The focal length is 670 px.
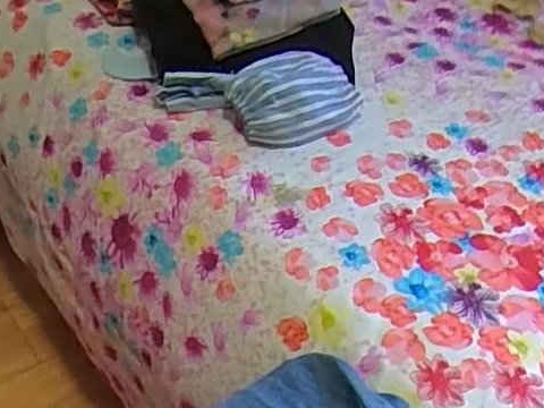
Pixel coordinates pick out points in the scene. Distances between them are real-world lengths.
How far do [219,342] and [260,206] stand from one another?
0.122 metres

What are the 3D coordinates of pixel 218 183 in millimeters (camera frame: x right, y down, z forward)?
(-49, -19, 609)

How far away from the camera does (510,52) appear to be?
77.4cm

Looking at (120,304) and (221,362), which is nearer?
(221,362)

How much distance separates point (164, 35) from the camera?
27.57 inches

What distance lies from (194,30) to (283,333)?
0.346 meters

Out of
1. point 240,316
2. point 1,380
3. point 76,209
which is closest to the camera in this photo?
point 240,316

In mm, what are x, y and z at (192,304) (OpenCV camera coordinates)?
(-71, 89, 594)

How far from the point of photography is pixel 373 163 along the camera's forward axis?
62.7 cm

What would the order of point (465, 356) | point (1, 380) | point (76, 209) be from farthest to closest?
point (1, 380), point (76, 209), point (465, 356)

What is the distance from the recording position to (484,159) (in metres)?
0.638

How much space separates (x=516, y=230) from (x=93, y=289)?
0.425 metres

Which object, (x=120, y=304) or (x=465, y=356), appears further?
(x=120, y=304)

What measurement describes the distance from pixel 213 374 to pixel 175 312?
69 mm

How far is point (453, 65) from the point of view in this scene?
29.08 inches

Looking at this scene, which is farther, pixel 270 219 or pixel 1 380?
pixel 1 380

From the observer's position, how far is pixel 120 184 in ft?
2.192

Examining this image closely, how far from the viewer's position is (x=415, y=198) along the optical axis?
1.955 feet

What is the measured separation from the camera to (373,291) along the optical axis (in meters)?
0.527

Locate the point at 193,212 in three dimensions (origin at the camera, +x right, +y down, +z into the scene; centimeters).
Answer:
(-7.1, 0.8, 60.8)

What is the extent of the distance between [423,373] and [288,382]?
0.103 metres

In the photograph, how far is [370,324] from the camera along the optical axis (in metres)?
0.511

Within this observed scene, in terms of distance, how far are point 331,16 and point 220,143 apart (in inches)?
6.90
